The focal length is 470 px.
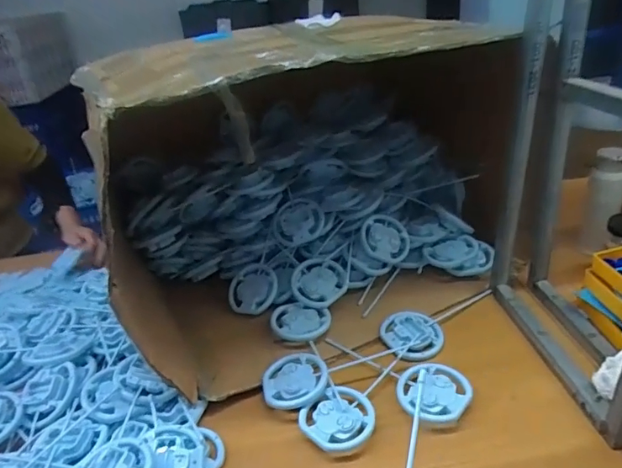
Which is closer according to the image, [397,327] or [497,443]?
[497,443]

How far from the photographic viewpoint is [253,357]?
2.572 feet

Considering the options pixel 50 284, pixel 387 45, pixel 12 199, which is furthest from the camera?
pixel 12 199

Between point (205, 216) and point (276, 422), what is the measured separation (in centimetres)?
44.3

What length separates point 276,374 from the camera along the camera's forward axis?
28.65 inches

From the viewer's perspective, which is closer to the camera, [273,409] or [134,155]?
[273,409]

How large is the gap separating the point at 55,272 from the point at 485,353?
0.958 meters

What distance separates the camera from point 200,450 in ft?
2.034

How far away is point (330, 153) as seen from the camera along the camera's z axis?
1029mm

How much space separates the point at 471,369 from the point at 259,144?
653mm

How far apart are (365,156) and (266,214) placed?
0.262 m

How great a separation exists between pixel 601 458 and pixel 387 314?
37.5 centimetres

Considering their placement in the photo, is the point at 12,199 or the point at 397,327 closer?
the point at 397,327

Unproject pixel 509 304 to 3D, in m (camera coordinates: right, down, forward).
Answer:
(0.344, 0.121, 0.810)

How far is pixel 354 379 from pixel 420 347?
0.127m

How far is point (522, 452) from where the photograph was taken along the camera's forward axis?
59.1cm

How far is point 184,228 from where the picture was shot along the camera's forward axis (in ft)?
3.163

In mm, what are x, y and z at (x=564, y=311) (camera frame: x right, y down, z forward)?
(419, 129, 776)

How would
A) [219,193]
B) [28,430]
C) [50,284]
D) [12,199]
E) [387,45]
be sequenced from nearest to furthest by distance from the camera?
[387,45] → [28,430] → [219,193] → [50,284] → [12,199]

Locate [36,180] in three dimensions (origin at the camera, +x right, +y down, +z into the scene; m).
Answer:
(-0.761, -0.148, 1.300)

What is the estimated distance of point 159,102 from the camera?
512 millimetres

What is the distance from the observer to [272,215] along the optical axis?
0.956 m

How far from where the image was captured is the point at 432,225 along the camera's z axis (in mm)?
932
